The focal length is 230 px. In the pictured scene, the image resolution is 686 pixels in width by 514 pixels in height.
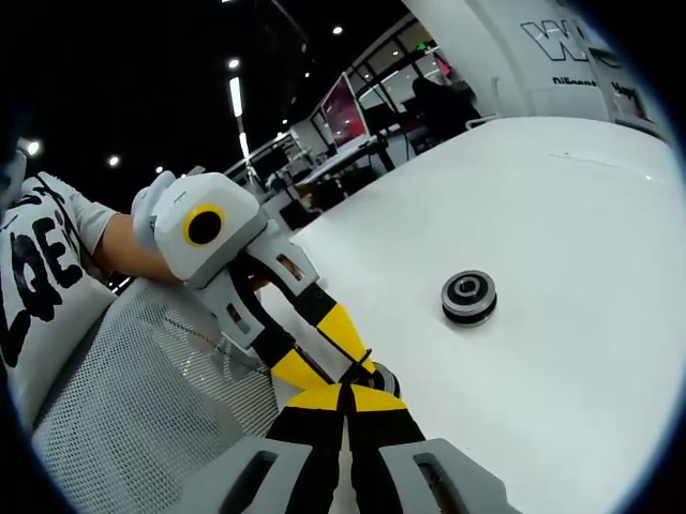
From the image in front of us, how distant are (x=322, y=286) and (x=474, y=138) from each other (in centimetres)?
65.8

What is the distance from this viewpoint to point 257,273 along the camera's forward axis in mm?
173

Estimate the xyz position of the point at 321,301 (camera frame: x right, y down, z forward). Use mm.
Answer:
(-15, 18, 140)

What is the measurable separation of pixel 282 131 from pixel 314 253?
5.21 meters

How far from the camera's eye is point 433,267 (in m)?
0.21

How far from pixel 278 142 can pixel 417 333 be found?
17.565 ft

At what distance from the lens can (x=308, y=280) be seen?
5.71 inches

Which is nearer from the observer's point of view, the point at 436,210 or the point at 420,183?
the point at 436,210

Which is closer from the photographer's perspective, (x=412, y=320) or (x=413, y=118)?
(x=412, y=320)

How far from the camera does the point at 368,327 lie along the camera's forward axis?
19.3 centimetres

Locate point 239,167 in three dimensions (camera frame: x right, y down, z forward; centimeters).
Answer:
(-231.1, -228.9, 418.3)

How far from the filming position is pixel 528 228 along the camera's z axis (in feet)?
0.56

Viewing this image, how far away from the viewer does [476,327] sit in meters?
0.14

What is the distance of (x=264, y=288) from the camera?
39.1cm

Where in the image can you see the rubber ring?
[352, 375]

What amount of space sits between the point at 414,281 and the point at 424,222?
114 mm

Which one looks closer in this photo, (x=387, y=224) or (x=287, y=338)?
(x=287, y=338)

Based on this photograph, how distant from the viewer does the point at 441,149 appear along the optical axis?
1.915ft
